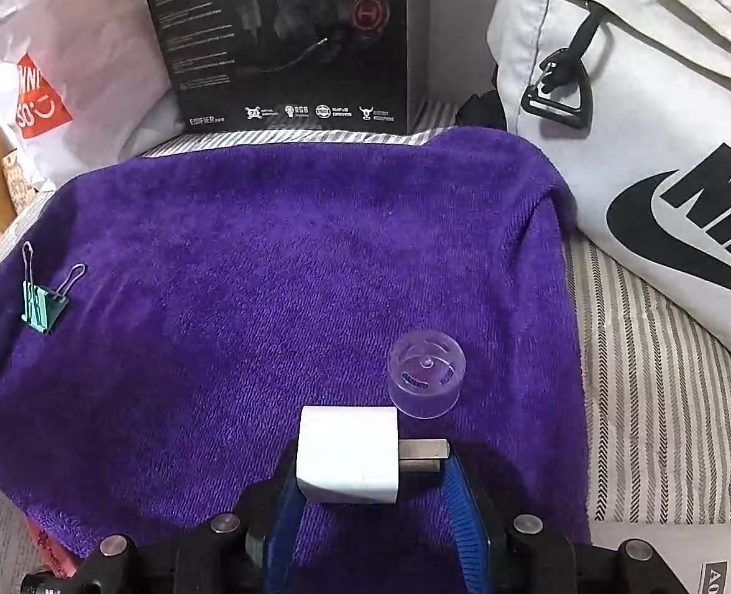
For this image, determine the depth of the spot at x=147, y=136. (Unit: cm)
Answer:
30.3
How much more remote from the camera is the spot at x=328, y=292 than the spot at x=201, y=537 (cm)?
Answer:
10.8
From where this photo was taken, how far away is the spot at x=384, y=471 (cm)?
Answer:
9.4
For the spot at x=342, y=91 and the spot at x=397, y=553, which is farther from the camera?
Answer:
spot at x=342, y=91
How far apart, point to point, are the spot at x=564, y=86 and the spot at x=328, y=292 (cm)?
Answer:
14.8
